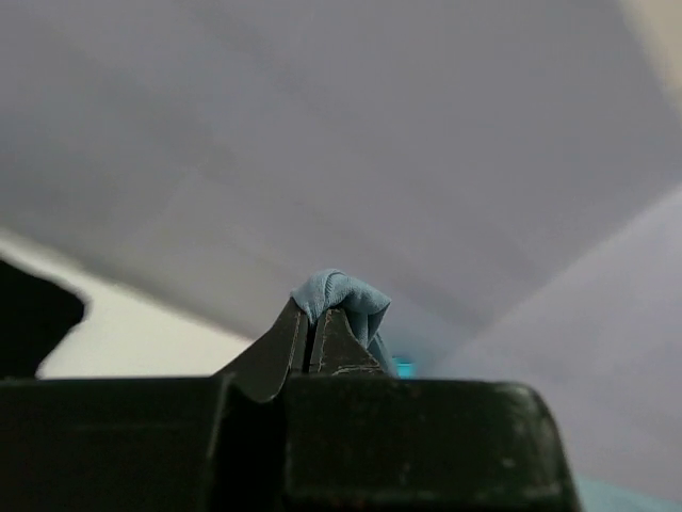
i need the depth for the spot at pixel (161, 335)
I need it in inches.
The camera is 33.1 inches from the spot at pixel (161, 335).
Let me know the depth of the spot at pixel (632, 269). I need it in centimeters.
Approximately 87.7 centimeters.
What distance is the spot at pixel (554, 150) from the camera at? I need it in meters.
Around 0.783 meters.
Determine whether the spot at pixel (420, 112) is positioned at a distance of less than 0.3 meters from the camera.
no
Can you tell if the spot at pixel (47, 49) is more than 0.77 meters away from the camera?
no
